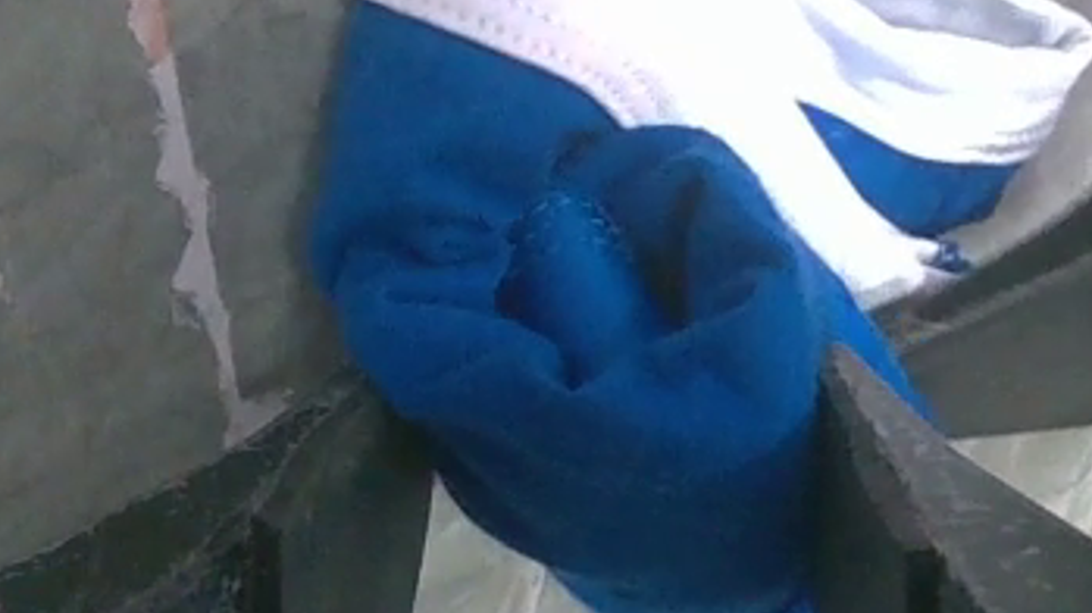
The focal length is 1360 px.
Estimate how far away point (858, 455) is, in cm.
11.2
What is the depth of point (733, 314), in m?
0.125
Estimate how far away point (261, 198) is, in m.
0.136
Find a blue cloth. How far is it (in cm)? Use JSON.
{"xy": [589, 304], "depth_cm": 12.9}
